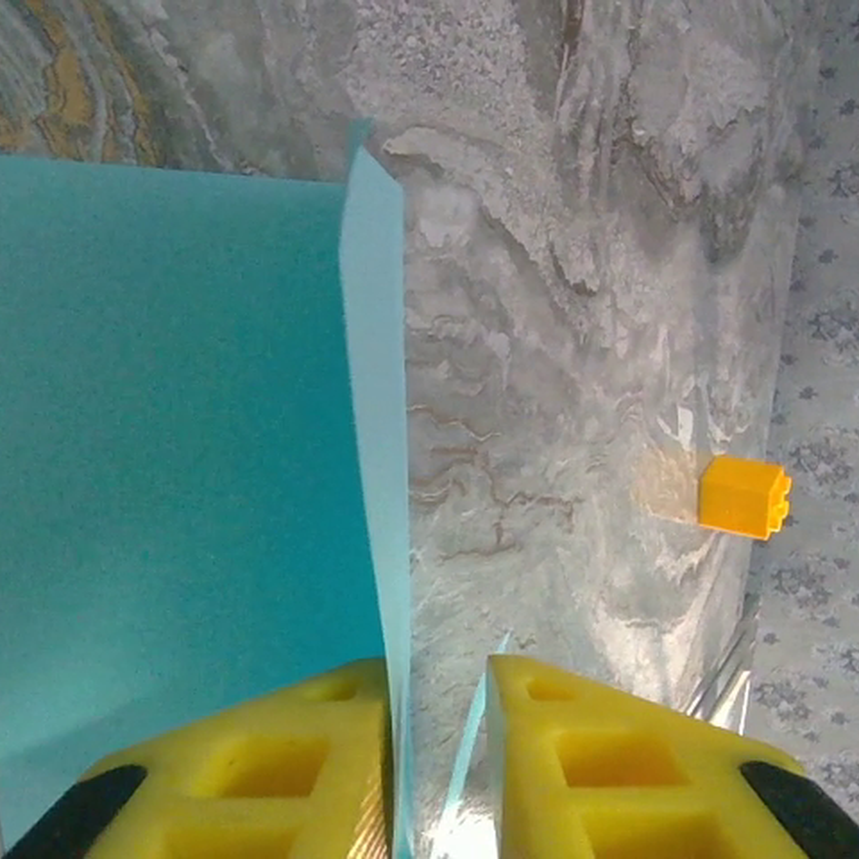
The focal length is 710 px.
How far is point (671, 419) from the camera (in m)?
0.34
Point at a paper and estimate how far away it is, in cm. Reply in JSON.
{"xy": [153, 394], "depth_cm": 11.2}
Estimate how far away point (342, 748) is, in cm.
6.7
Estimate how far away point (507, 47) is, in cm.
18.0
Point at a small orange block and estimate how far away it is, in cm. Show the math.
Location: (745, 493)
Edge pixels: (738, 534), (749, 460)
Apparent span = sqrt((749 - 738)**2 + (534 - 460)**2) = 75 px
Actual span ~ 4.3 cm
Distance = focal length * actual span / apparent span = 710 * 4.3 / 75 = 40.7 cm
